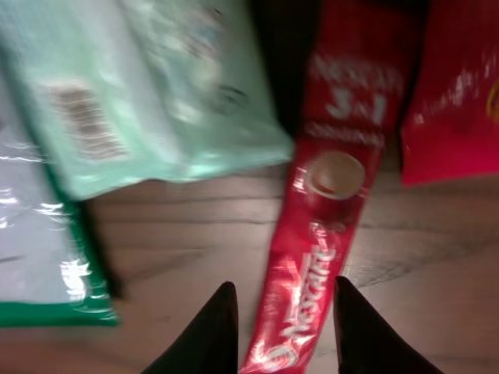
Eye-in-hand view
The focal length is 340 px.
(1) How much left-right adjustment before the fingers are lined up with the red packet at <369, 35>? Tell me briefly.
Solution: Roughly 25mm right.
(2) If I want the jaws centered on the red packet at <369, 35> vertically in the wrist view, how far up or down do I go? Answer in a sentence.
Solution: The red packet at <369, 35> is 70mm up.
(3) Exercise: find the lateral displacement from the fingertips to the barcode at <74, 98>. Tell me briefly.
Solution: 60mm left to line up with the barcode at <74, 98>.
(4) Please tell me if, in the camera image, the end effector must shift up or down to be aimed at the barcode at <74, 98>. Tell me briefly.
Solution: Up, toward the barcode at <74, 98>.
(5) Would the gripper still be short of the red packet at <369, 35> after advancing 70mm in the direction it points?
Solution: Nope.
